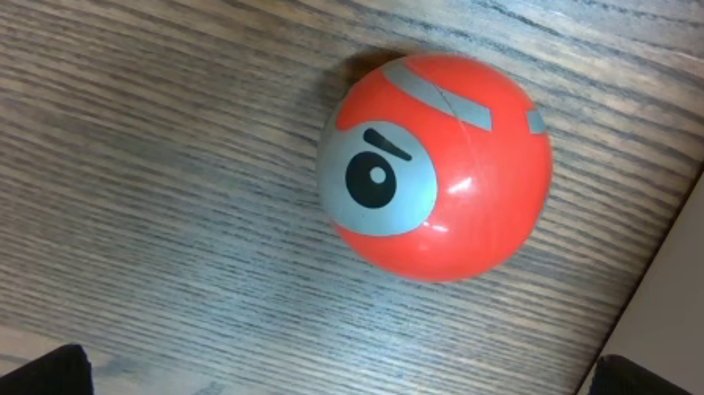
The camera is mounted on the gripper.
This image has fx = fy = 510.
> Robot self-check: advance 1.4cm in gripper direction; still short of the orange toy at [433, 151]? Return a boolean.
True
